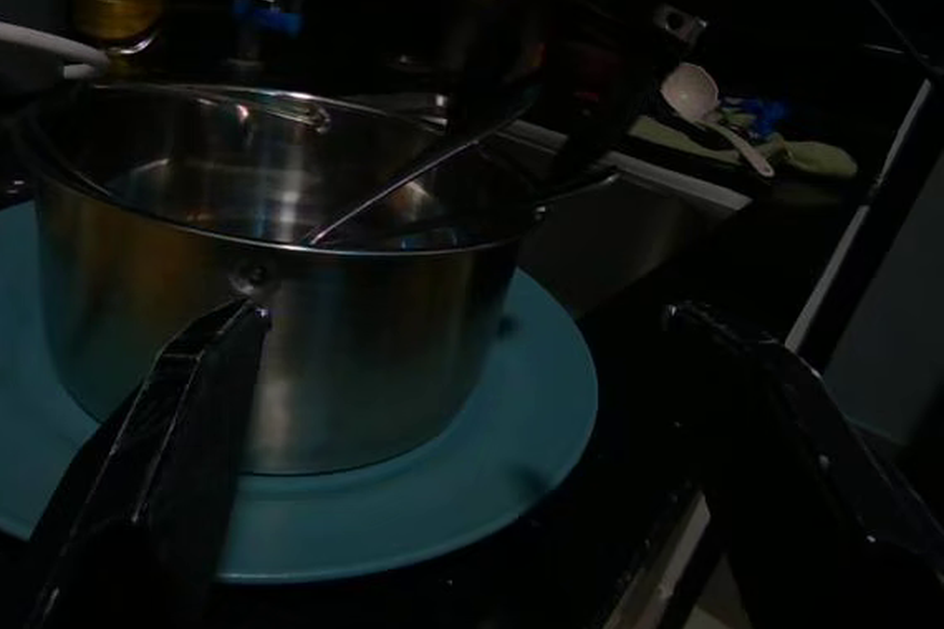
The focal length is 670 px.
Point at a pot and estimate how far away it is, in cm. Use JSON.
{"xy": [179, 197], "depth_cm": 24.0}
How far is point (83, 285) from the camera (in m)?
0.162
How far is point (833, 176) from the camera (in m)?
0.710
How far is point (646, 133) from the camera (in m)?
0.743
